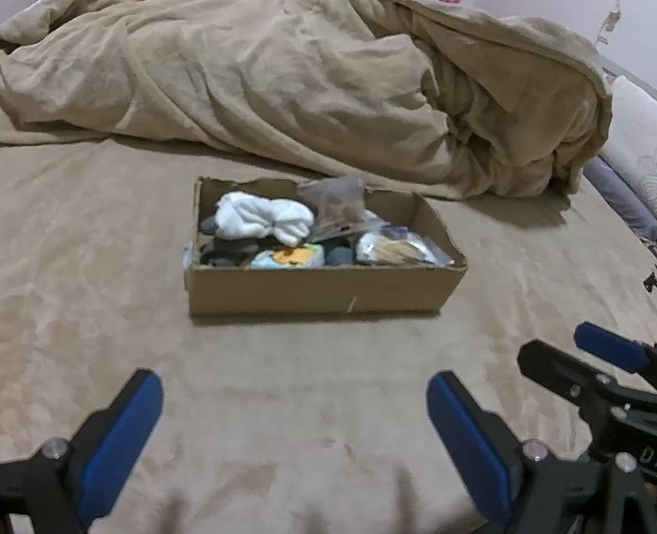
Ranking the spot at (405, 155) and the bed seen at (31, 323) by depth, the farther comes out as the spot at (405, 155).
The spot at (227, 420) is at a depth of 24 cm.
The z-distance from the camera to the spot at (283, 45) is 45 cm.
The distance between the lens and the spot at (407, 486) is 25 cm.
